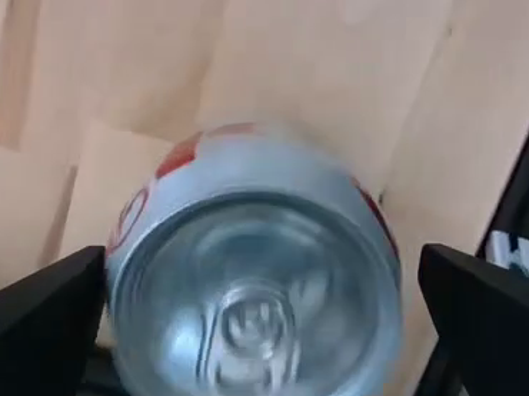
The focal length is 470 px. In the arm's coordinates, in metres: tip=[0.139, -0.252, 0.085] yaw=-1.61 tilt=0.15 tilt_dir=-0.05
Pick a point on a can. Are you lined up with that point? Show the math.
Can: at (253, 305)
Spot straight below the gripper: (268, 267)
Error right in the image ~ -0.005 m
Error up in the image ~ 0.000 m
Image right, in the arm's axes = (cos(yaw), sin(yaw)) = (cos(-1.61), sin(-1.61)) = (-0.039, -0.999)
Image up, in the arm's axes = (-sin(yaw), cos(yaw)) = (0.999, -0.039)
Move = error right * image right + error up * image up = -0.005 * (-0.039, -0.999) + 0.000 * (0.999, -0.039) = (0.000, 0.005) m
Target = tip + move = (0.139, -0.252) + (0.000, 0.005) = (0.139, -0.247) m
Distance to move = sqrt(0.000**2 + 0.005**2) = 0.005 m
Lined up (within 0.02 m)? 0.005 < 0.02, so yes
